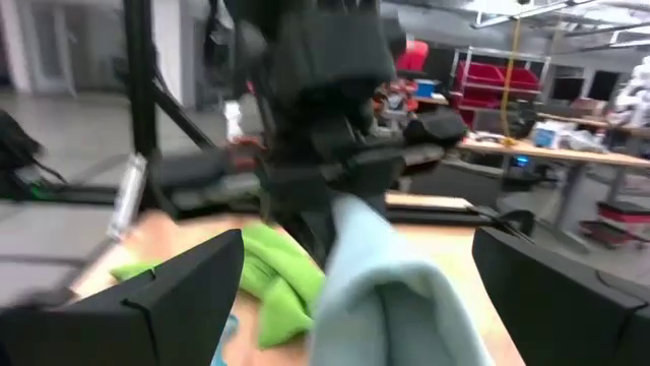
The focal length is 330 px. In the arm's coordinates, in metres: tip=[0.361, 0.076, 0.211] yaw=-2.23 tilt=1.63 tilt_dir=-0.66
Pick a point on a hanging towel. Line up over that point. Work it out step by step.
Hanging towel: at (386, 295)
Spot straight below the gripper: (353, 282)
Gap right in the picture: about 0.015 m
Gap up in the picture: about 0.009 m (measured in the arm's xy plane; from this camera angle, the point appears below the landing spot)
Picture right, in the arm's axes = (cos(yaw), sin(yaw)) = (cos(-2.23), sin(-2.23)) = (-0.612, -0.790)
Picture up, in the arm's axes = (-sin(yaw), cos(yaw)) = (0.790, -0.612)
Move = gap right * picture right + gap up * picture up = 0.015 * (-0.612, -0.790) + 0.009 * (0.790, -0.612) = (-0.002, -0.017) m
Target = tip + move = (0.361, 0.076) + (-0.002, -0.017) = (0.359, 0.059) m
Length of the move = sqrt((-0.002)^2 + (-0.017)^2) = 0.017 m
Lined up before moving (within 0.02 m)? 0.017 < 0.02, so yes
